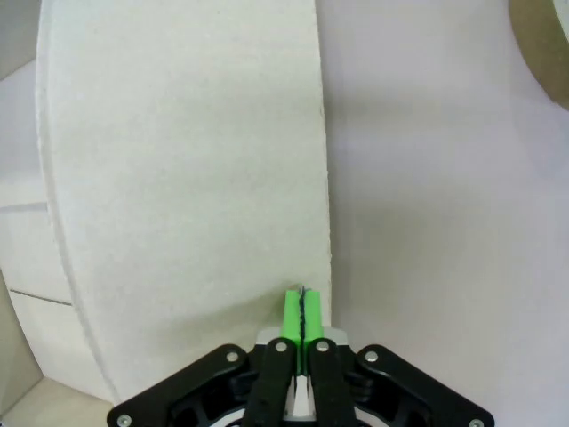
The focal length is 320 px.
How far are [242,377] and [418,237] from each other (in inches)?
5.19

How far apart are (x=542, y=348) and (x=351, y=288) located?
0.589 feet

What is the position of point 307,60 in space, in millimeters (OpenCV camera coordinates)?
(10, -74, 134)

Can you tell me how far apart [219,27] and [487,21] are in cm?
15.7

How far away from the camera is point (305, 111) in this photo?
137 millimetres

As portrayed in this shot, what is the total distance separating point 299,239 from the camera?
0.480ft

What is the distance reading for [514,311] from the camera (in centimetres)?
17.8

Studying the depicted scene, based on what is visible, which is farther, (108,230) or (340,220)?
(340,220)

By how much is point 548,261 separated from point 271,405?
8.22 inches

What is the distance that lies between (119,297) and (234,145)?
0.262ft

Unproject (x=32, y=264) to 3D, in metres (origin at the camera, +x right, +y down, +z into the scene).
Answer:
(-0.241, 0.041, 0.232)

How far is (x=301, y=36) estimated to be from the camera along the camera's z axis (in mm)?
131

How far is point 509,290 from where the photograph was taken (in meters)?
0.175

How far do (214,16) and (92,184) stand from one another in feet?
0.277

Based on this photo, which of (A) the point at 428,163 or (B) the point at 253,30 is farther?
(A) the point at 428,163

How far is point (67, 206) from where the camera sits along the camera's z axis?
3.92 inches

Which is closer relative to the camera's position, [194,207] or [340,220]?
[194,207]

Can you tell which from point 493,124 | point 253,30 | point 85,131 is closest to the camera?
point 85,131

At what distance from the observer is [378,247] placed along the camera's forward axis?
0.600 feet

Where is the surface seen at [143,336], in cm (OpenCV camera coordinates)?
(-6.4, 5.2, 12.6)

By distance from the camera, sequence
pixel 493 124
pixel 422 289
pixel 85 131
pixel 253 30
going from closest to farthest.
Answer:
pixel 85 131
pixel 253 30
pixel 493 124
pixel 422 289

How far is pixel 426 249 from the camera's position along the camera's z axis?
17.8 centimetres

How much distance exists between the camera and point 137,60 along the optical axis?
102 millimetres
